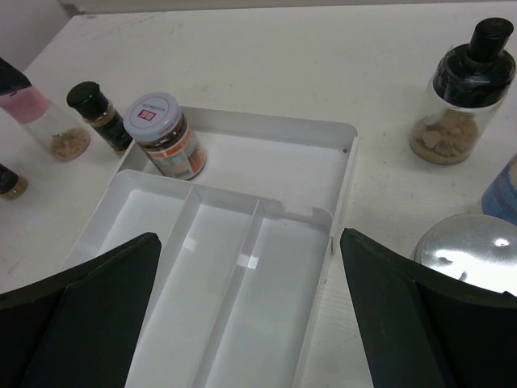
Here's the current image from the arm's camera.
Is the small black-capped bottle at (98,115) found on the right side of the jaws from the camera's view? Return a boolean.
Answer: False
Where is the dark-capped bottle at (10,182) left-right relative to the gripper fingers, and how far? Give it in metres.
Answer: Left by 0.341 m.
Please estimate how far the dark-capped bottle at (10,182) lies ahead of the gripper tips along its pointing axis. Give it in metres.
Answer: About 0.218 m.
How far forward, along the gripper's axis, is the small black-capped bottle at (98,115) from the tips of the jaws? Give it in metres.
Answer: About 0.239 m.
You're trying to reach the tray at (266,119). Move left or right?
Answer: Right.
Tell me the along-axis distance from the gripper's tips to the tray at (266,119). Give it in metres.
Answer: About 0.236 m.
